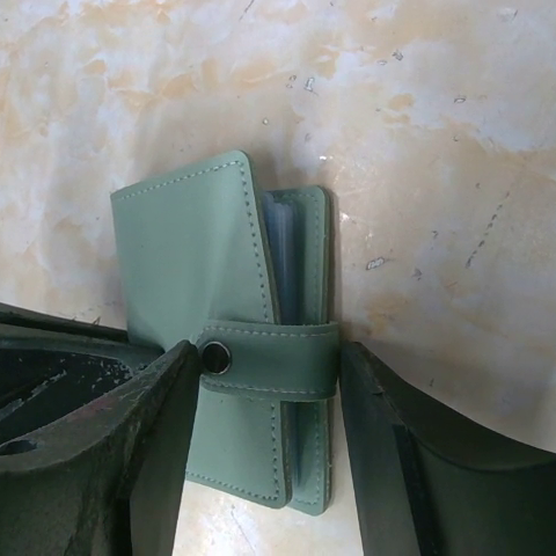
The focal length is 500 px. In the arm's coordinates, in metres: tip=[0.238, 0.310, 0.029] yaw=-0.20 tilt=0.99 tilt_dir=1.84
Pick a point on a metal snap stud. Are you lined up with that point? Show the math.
Metal snap stud: pixel (217, 358)
Where the gripper would land, going straight down: (270, 350)
Offset right in the picture ≈ -0.013 m
Offset up in the picture ≈ -0.003 m
Picture right, in the arm's axes = (cos(yaw), sin(yaw)) = (cos(-0.20), sin(-0.20)) = (0.980, -0.199)
Picture up, in the arm's axes = (-sin(yaw), cos(yaw)) = (0.199, 0.980)
Move = offset right × picture right + offset up × picture up = -0.013 × (0.980, -0.199) + (-0.003) × (0.199, 0.980) = (-0.013, 0.000) m
Target = tip + move = (0.238, 0.310) + (-0.013, 0.000) = (0.225, 0.310) m
Length of the move = √((-0.013)² + 0.000²) = 0.013 m
Lined up (within 0.02 m)? 0.013 < 0.02, so yes
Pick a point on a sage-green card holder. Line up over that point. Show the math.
Sage-green card holder: pixel (192, 251)
Where the gripper would land, going straight down: (270, 350)
Offset right in the picture ≈ -0.027 m
Offset up in the picture ≈ 0.029 m
Picture right, in the arm's axes = (cos(yaw), sin(yaw)) = (cos(-0.20), sin(-0.20)) = (0.980, -0.199)
Picture up, in the arm's axes = (-sin(yaw), cos(yaw)) = (0.199, 0.980)
Move = offset right × picture right + offset up × picture up = -0.027 × (0.980, -0.199) + 0.029 × (0.199, 0.980) = (-0.021, 0.034) m
Target = tip + move = (0.238, 0.310) + (-0.021, 0.034) = (0.217, 0.344) m
Length of the move = √((-0.021)² + 0.034²) = 0.040 m
Lined up before moving (within 0.02 m)? 0.040 ≥ 0.02, so no
